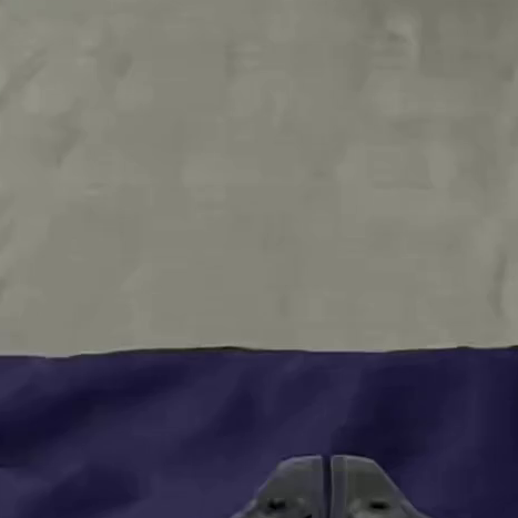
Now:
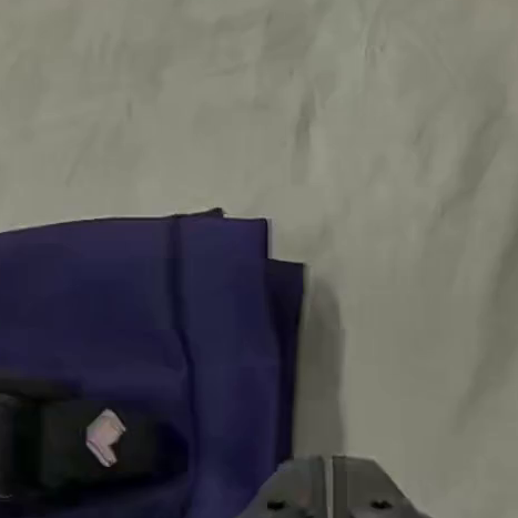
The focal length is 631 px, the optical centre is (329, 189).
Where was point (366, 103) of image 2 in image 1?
out of view
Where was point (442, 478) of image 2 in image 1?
out of view
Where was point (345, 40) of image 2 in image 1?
out of view
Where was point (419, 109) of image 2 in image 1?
out of view
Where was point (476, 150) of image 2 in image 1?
out of view
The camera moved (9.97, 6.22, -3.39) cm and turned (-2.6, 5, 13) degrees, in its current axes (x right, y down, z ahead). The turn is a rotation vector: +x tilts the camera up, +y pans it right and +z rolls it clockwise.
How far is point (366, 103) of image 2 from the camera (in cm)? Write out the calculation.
Same point in image 1: out of view, so can't triangulate
Estimated depth ~ 43.7 cm
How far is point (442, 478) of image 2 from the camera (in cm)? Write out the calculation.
Same point in image 1: out of view, so can't triangulate
Estimated depth ~ 25.8 cm
